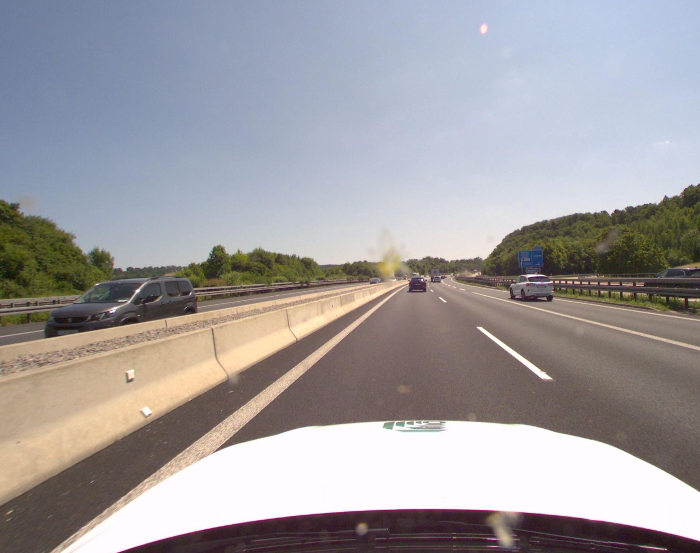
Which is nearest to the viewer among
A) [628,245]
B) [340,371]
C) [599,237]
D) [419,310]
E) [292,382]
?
[292,382]

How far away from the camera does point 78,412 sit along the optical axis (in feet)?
13.0

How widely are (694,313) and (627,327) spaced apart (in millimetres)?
6208

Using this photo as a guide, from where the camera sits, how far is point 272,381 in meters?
6.07

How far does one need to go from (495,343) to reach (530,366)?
2.38 meters

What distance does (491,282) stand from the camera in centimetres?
5627

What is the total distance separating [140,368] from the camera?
4.76m

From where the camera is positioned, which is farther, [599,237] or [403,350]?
[599,237]

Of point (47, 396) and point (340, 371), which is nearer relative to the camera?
point (47, 396)

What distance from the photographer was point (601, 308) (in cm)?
1613

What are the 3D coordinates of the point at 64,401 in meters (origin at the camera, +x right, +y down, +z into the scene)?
(-2.42, 1.07, 3.81)

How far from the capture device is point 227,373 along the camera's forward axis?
635cm

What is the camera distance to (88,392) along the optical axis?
4.06 m

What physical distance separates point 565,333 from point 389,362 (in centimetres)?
548

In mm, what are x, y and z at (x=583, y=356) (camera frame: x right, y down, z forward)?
(4386, 1486, 6681)

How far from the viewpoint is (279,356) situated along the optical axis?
26.1 feet

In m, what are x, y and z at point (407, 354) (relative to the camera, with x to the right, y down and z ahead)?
(1.18, 1.53, 7.63)

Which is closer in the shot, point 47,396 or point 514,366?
point 47,396

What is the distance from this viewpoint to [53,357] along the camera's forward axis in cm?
607

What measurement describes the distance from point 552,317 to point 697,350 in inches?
269

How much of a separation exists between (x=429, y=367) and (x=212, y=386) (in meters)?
3.29

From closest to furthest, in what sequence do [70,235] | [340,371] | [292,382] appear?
[292,382] → [340,371] → [70,235]

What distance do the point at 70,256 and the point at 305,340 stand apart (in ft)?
185
